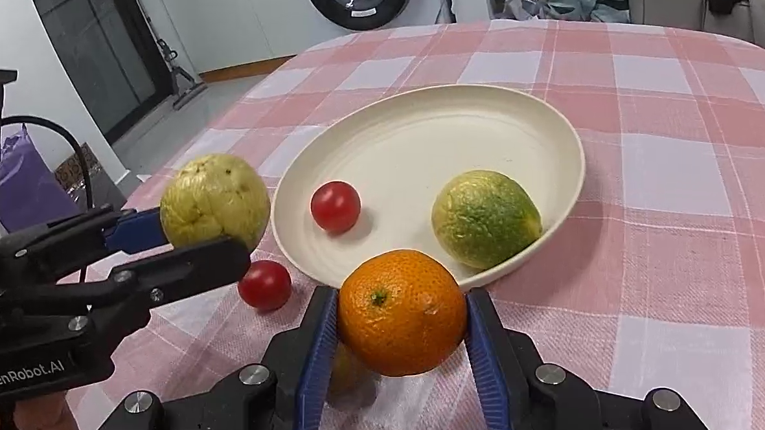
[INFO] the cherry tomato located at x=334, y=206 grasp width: 0.03 m
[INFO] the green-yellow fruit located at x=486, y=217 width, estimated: 0.05 m
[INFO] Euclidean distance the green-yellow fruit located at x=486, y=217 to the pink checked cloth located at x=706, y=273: 0.12 m
